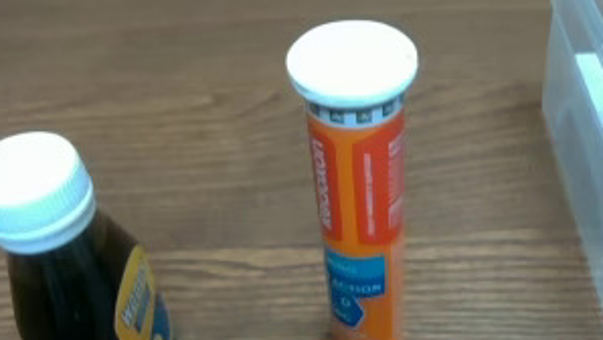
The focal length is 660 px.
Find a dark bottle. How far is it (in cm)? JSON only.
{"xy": [94, 322], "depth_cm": 19.6}
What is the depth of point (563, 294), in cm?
28.3
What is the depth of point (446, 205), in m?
0.32
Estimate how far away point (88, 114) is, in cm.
37.5
